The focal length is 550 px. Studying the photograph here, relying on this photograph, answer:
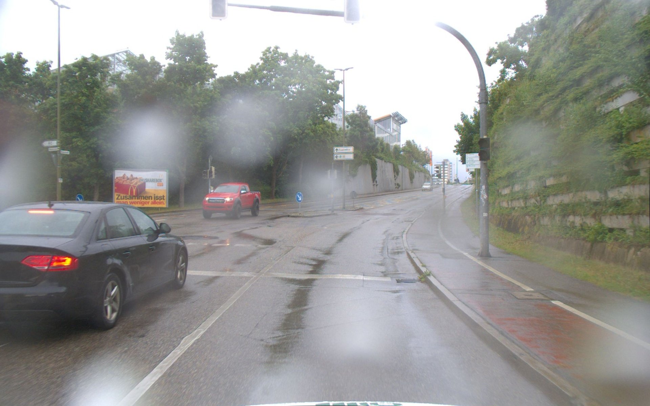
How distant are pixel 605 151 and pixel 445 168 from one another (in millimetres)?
24073

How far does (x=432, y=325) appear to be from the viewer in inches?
268

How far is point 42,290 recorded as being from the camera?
17.1ft

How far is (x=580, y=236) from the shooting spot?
13.3m

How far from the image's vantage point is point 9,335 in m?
5.09

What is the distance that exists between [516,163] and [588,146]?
943cm

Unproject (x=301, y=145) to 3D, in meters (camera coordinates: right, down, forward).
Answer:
(-2.88, -5.03, 53.69)

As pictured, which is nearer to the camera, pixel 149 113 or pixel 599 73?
pixel 599 73

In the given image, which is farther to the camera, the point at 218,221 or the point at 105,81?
the point at 105,81

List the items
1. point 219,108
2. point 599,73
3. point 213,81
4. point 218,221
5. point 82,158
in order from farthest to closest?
point 219,108 > point 213,81 > point 82,158 > point 218,221 > point 599,73

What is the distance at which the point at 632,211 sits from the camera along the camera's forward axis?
35.9 feet

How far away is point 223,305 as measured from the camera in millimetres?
7907

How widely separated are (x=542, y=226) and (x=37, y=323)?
48.2 feet

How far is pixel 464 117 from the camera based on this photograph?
66.6 metres

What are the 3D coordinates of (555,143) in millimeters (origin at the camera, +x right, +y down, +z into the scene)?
(6682, -1597, 16226)

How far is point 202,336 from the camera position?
6083 millimetres

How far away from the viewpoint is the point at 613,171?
11899mm

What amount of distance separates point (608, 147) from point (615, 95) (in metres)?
1.25

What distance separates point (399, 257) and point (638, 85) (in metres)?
6.80

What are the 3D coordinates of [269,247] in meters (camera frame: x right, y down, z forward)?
(-1.81, 1.36, 16.21)

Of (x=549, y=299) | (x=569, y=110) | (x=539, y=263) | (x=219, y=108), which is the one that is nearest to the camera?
(x=549, y=299)

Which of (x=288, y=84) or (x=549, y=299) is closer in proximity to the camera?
(x=549, y=299)

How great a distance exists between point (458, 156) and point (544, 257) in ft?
183
